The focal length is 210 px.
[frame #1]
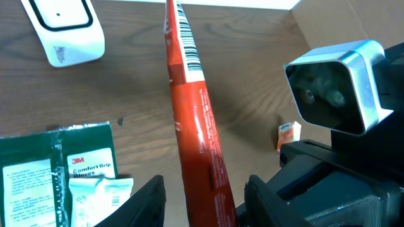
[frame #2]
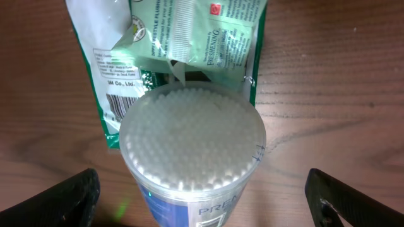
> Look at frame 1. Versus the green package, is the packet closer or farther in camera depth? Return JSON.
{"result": "closer"}
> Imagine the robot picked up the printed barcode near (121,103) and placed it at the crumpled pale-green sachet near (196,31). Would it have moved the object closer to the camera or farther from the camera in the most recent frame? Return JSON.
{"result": "closer"}
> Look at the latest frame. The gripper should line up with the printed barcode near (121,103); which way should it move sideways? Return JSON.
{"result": "left"}
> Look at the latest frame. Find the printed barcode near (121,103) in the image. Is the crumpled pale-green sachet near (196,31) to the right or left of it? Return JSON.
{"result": "right"}
